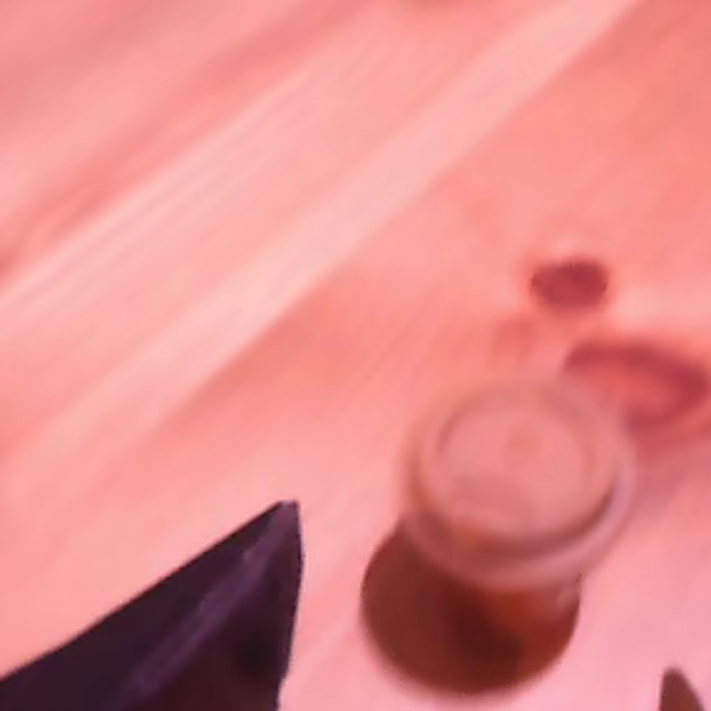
Does the small brown tapered coffee capsule near (x=518, y=471) measure less than 6 cm from side to side?
Options: Yes | No

Yes

How far away does the small brown tapered coffee capsule near (x=518, y=471) sit from the point where this was shot?
Options: 14.5 cm | 3.5 cm | 7.2 cm | 29.5 cm

14.5 cm

